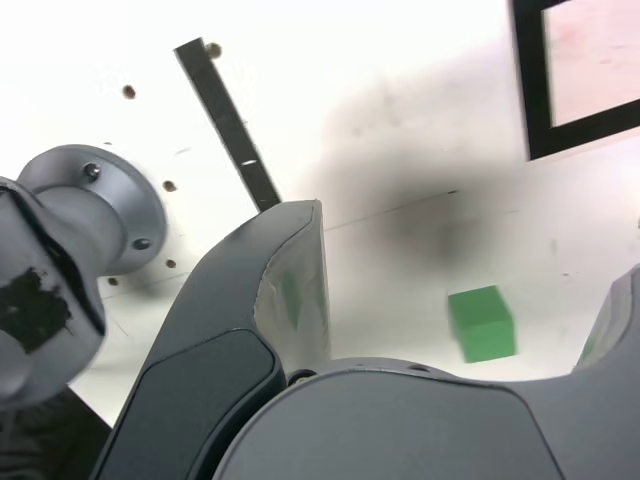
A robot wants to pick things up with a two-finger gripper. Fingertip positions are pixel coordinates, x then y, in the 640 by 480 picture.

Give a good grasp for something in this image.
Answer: [[437, 324], [517, 310]]

